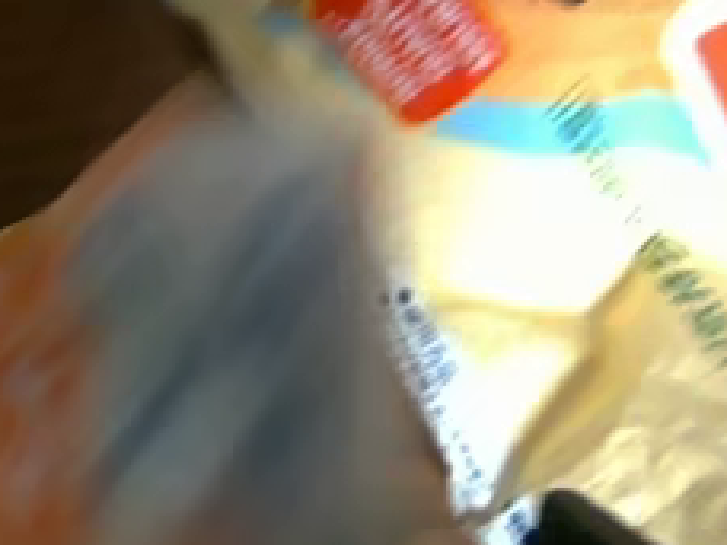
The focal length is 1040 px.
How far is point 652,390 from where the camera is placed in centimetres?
17.9

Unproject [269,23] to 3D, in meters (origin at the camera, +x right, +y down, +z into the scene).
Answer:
(-0.013, -0.033, 0.135)

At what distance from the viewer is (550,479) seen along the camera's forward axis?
0.176 m

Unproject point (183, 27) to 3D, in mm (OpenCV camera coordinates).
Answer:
(-34, -47, 193)

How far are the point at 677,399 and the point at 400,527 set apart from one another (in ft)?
0.187

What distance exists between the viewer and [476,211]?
157 millimetres

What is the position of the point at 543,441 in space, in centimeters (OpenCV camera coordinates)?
(2.7, 2.7, 17.7)

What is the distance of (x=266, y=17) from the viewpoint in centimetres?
13.5

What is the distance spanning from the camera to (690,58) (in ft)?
0.525

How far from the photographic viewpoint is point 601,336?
18.3 centimetres

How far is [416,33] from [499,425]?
6.9cm

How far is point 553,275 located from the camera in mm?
176

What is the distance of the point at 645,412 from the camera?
17.7 centimetres

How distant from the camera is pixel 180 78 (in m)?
0.192

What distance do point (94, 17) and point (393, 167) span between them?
7.6 centimetres

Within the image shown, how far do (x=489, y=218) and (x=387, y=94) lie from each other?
0.029 m
